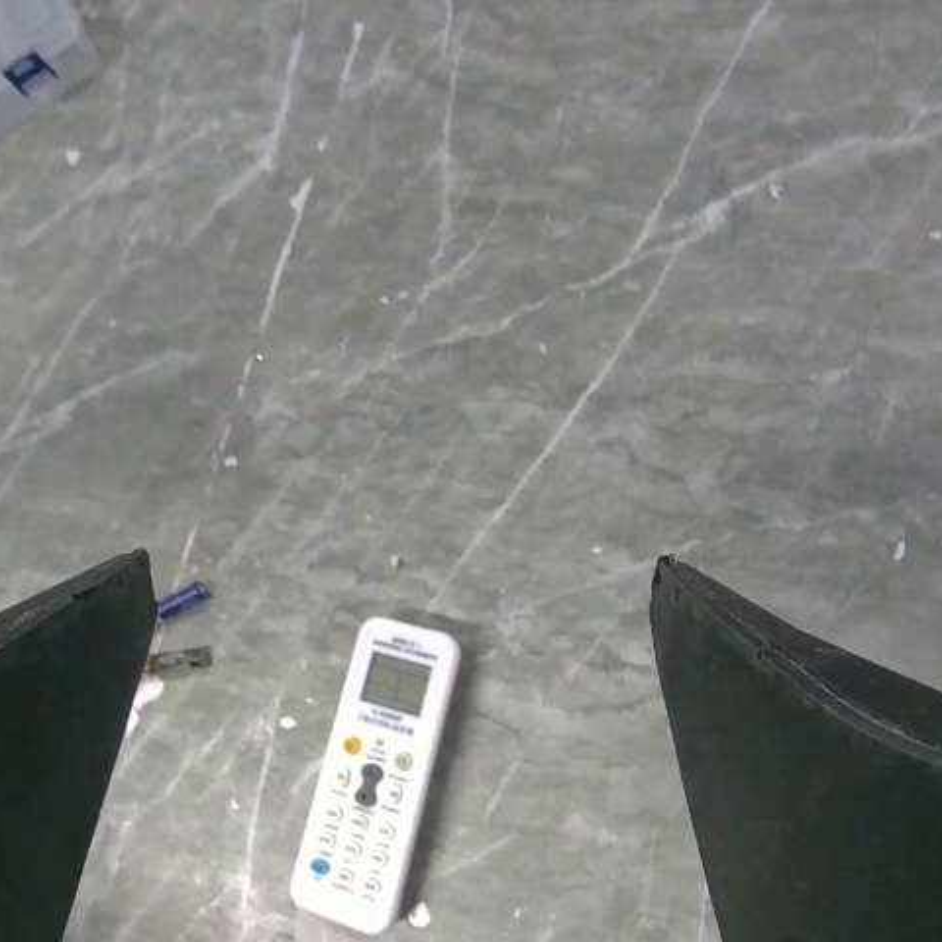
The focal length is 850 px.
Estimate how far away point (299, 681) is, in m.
0.421
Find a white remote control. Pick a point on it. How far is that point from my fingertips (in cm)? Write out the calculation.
Where the fingertips would meet: at (396, 574), depth ≈ 14.9 cm
White remote control: at (405, 658), depth ≈ 38.8 cm
Forward = object depth − fingertip depth = 38.8 − 14.9 = 23.9 cm
Right of the fingertips ≈ -0.5 cm
Down from the fingertips ≈ 6.8 cm
Straight-line distance = √(forward² + right² + down²) = √(23.9² + (-0.5)² + 6.8²) = 24.9 cm
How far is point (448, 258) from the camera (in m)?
0.465
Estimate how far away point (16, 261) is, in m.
0.550
